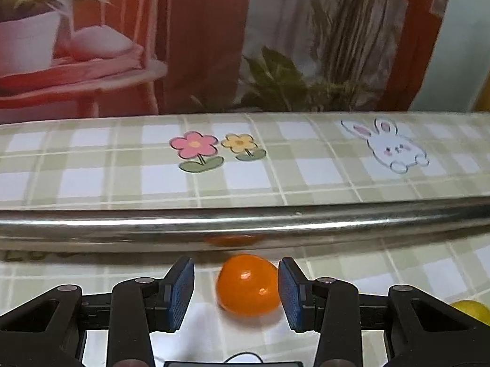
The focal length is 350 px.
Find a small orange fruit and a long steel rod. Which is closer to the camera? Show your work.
Small orange fruit: at (247, 280), depth ≈ 17.9 cm
Long steel rod: at (307, 225), depth ≈ 22.0 cm
Depths: 17.9 < 22.0
Closer: small orange fruit
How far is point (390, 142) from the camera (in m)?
0.347
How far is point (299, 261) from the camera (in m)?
0.228
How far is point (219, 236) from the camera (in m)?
0.209
